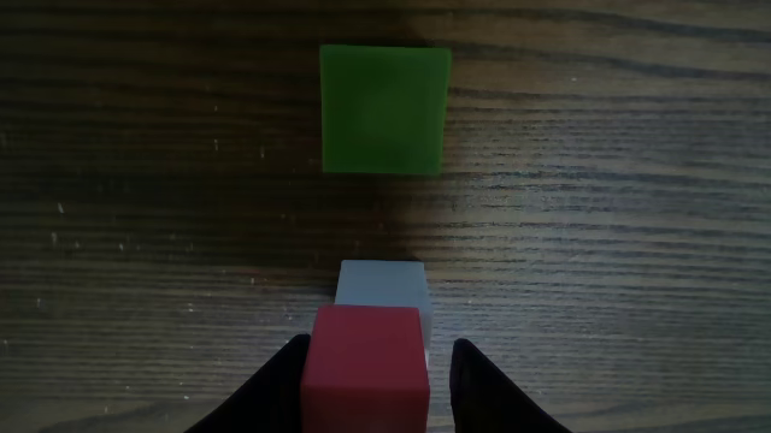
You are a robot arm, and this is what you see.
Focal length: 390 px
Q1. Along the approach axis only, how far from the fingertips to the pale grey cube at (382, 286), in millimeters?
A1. 20

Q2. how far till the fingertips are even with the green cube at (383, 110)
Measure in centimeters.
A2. 1.6

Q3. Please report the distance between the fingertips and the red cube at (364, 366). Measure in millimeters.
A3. 17

